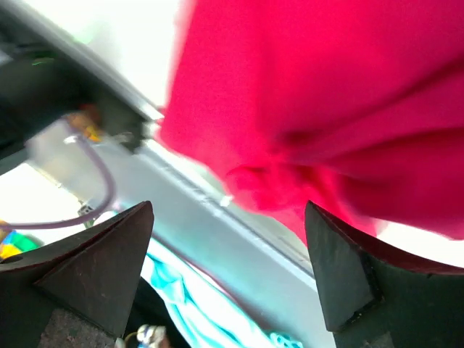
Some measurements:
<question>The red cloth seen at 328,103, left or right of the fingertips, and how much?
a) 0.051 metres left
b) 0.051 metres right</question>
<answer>b) 0.051 metres right</answer>
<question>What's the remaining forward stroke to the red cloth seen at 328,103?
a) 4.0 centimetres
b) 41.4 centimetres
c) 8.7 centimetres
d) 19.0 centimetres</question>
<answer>a) 4.0 centimetres</answer>
